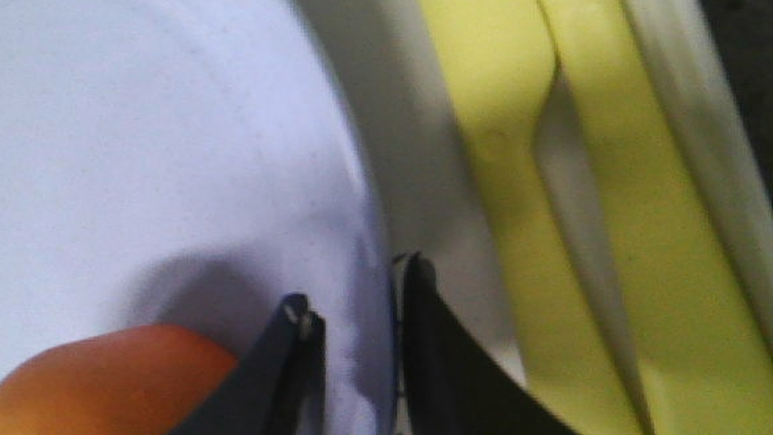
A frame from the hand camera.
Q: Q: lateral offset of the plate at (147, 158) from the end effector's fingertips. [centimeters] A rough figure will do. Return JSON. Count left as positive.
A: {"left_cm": 6}
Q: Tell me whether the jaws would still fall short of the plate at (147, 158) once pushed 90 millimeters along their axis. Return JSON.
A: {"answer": false}
